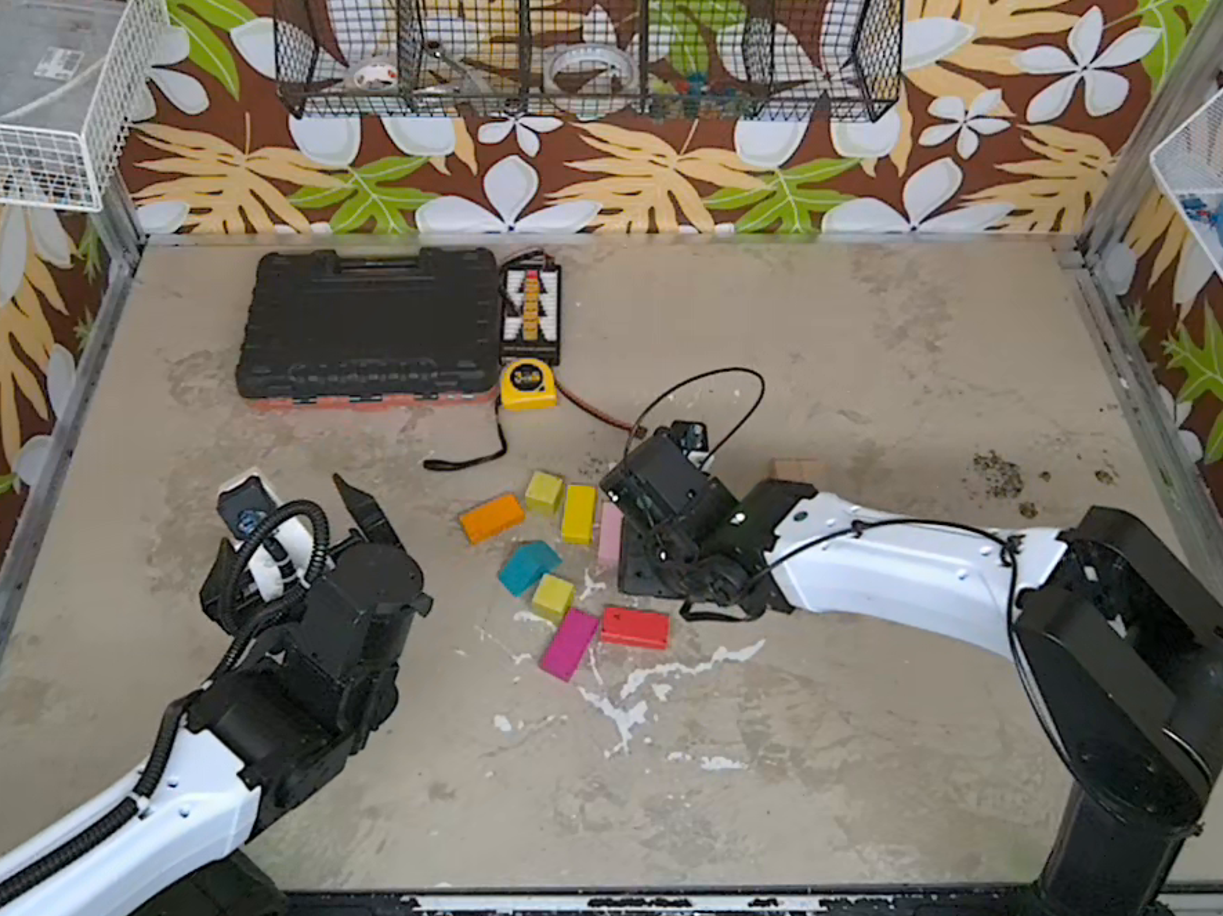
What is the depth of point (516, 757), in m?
0.853
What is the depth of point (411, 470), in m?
1.027
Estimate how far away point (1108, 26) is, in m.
1.045
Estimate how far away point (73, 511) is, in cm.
101.3
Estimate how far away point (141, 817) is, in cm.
52.4
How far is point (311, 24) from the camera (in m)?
0.992
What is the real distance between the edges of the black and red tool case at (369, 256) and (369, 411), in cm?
19.7
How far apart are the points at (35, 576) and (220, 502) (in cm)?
41.4
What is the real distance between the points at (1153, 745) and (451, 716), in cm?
56.3
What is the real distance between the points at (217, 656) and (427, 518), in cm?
34.9
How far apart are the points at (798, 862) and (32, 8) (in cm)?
99.2
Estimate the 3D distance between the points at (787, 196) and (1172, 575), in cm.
77.0
